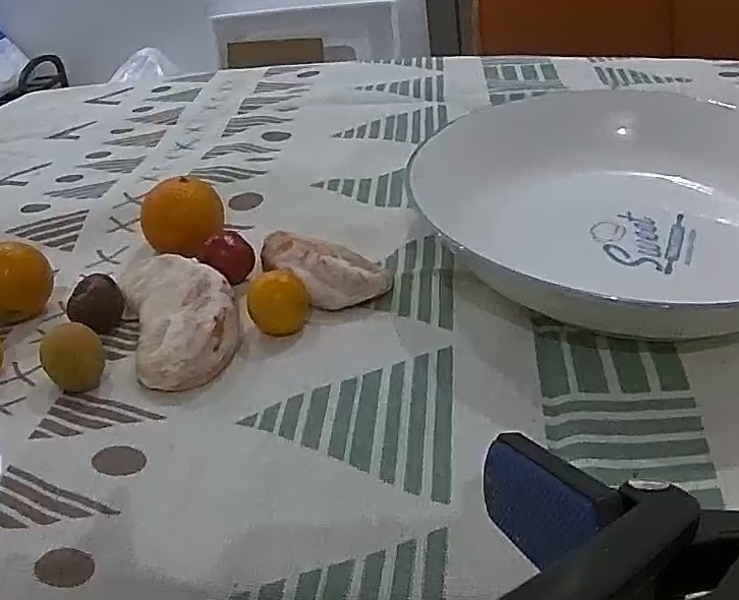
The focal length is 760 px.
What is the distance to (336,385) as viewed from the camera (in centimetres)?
26.8

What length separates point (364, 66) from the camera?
58.7cm

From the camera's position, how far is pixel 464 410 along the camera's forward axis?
25.3 cm

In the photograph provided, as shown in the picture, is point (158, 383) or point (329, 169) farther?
point (329, 169)

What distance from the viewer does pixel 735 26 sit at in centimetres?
76.3

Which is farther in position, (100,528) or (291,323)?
(291,323)

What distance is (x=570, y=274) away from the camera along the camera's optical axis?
31.0cm

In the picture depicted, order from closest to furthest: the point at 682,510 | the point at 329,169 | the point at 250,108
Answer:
the point at 682,510
the point at 329,169
the point at 250,108

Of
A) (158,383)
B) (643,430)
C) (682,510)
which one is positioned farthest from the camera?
(158,383)

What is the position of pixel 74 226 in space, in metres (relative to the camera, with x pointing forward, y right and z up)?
(0.386, -0.158, 0.039)

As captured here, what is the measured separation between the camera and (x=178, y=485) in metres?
0.232

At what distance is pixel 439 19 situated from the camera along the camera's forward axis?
172.4 cm

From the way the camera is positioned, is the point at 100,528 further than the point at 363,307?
No

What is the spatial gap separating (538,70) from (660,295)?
30.9 cm

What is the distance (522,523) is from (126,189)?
1.135ft

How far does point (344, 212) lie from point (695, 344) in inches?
7.19

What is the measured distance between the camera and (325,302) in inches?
12.13

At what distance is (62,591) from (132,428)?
0.239ft

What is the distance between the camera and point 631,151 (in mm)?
379

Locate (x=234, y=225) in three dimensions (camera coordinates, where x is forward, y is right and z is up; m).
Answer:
(0.378, -0.068, 0.038)

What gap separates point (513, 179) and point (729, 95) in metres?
0.230

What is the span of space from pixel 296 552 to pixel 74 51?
2.008 m

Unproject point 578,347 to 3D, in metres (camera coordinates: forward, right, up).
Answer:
(0.277, 0.079, -0.018)
